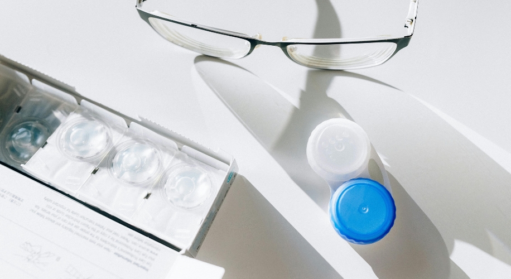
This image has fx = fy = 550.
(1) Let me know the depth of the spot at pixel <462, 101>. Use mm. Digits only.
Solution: 264
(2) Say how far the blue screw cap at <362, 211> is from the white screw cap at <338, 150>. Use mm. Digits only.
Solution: 29
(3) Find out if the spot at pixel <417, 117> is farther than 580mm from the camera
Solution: No
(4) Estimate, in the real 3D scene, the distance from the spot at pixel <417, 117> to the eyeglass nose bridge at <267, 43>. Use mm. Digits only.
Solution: 79
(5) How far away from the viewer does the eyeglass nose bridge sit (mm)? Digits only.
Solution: 259
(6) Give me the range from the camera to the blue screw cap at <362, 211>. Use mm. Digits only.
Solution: 241
